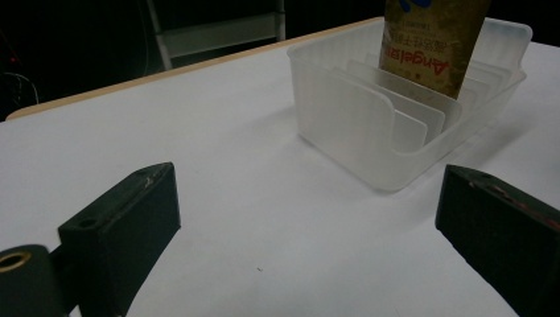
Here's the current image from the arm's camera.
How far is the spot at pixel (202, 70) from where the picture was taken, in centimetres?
Estimated at 46.4 cm.
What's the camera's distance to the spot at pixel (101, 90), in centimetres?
Estimated at 42.8 cm.
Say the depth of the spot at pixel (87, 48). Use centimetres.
Maybe 139.1 cm.
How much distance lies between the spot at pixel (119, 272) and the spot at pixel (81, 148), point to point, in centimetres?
It's about 31.6 cm.
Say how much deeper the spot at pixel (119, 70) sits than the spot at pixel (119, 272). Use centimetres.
That's about 142.7 cm.
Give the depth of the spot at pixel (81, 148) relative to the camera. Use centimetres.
It's 31.5 cm away.
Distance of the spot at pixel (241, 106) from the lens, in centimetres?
Maybe 37.4 cm.
